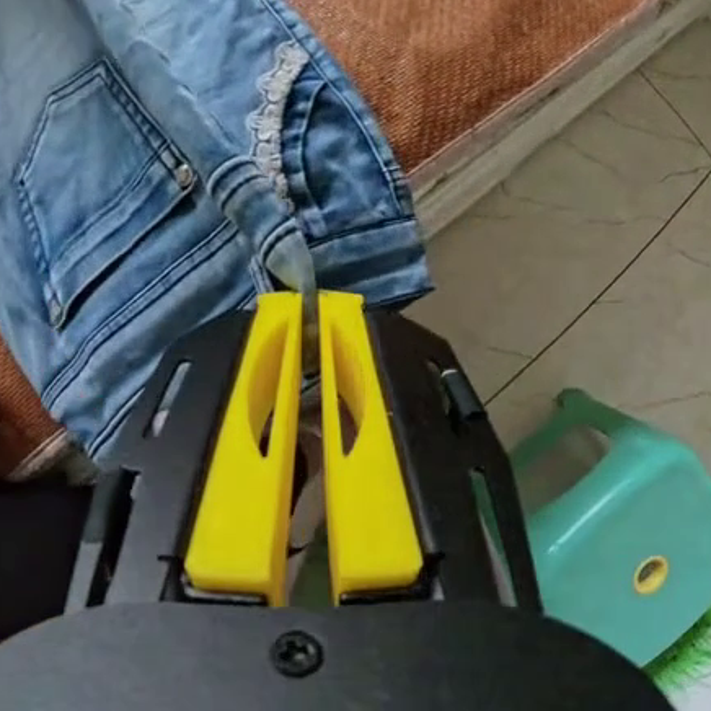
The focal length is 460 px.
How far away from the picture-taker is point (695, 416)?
2.464ft

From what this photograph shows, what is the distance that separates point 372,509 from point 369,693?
1.18 inches

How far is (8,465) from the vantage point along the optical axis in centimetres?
27.3

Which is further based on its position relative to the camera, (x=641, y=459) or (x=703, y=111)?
(x=703, y=111)

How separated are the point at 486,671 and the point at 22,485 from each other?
1.153ft

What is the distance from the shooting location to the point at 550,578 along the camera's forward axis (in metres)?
0.452

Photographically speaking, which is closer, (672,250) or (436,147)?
(436,147)

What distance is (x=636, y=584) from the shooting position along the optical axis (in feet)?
1.483

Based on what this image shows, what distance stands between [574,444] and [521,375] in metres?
0.184

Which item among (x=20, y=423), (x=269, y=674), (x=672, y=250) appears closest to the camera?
(x=269, y=674)

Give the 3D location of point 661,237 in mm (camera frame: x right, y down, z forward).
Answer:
(592, -211, 750)

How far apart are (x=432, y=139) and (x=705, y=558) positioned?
58.4cm

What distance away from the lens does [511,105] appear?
286 mm

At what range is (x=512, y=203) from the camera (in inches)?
29.55

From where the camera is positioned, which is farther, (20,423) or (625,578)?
(625,578)

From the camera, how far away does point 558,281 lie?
750mm

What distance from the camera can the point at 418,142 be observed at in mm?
280

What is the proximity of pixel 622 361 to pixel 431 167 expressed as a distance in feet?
2.125

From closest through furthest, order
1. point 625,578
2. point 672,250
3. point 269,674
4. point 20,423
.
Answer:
point 269,674 → point 20,423 → point 625,578 → point 672,250

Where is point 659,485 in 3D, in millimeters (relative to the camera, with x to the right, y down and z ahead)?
(346, 155, 451)

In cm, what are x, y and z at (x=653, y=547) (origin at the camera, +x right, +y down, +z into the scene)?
(34.7, 23.1, 45.2)

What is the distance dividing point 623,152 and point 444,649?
0.967 m

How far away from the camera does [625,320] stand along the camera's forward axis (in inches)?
29.52
